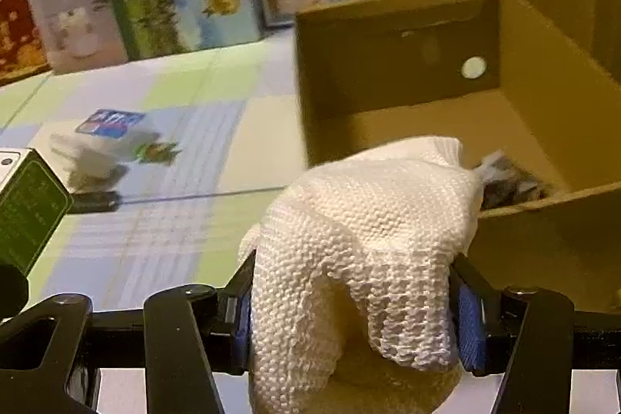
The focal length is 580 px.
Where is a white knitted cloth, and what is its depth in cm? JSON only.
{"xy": [356, 248], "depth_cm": 11.0}
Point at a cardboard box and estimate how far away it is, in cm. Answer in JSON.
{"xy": [466, 61], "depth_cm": 59.9}
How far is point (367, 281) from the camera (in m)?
0.108
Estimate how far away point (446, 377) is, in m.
0.119
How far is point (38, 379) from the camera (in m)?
0.060
